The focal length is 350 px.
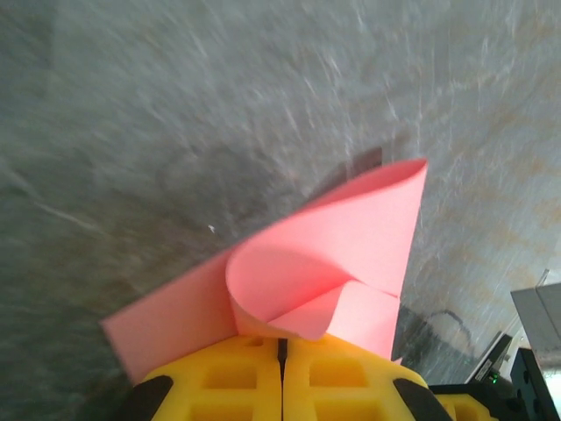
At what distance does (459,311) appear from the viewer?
0.24 metres

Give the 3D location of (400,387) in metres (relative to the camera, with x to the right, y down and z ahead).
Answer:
(0.022, 0.031, 0.060)

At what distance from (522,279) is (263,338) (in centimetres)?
45.0

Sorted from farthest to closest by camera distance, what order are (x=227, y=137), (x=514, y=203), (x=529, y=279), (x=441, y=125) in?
(x=529, y=279) > (x=514, y=203) > (x=441, y=125) > (x=227, y=137)

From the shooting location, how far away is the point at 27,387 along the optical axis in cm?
5.3

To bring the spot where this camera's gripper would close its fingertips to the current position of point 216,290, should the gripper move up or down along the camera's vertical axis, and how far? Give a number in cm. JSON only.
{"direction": "up", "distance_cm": 1.8}

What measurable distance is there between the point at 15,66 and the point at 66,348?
1.67 inches

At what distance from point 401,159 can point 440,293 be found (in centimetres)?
11.7

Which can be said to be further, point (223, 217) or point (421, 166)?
point (421, 166)

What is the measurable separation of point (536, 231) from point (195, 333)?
0.40 meters

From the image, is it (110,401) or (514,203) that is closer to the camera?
(110,401)

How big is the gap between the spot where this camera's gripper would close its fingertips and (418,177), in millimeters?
58

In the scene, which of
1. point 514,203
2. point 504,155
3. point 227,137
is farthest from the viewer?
point 514,203

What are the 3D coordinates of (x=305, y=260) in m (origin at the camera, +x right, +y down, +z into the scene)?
(0.007, 0.012, 0.086)

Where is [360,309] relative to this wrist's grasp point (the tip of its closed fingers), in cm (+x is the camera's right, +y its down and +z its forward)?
(2.6, -0.3, 1.9)

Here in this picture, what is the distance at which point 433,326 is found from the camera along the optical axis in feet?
0.68

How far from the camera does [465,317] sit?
0.26m

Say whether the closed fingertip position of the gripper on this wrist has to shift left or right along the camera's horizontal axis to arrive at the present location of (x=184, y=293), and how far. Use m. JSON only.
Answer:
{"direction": "left", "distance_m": 0.019}

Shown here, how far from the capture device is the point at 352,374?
0.07 metres

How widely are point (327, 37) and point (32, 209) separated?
0.06 m

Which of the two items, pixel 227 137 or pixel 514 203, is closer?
pixel 227 137

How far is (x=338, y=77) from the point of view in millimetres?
77

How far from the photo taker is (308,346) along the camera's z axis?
7.6 centimetres

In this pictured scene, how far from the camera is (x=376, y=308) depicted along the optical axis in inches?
4.73

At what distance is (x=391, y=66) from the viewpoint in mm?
88

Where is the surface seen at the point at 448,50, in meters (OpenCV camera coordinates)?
(0.053, -0.049, 0.105)

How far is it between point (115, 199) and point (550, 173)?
0.35 metres
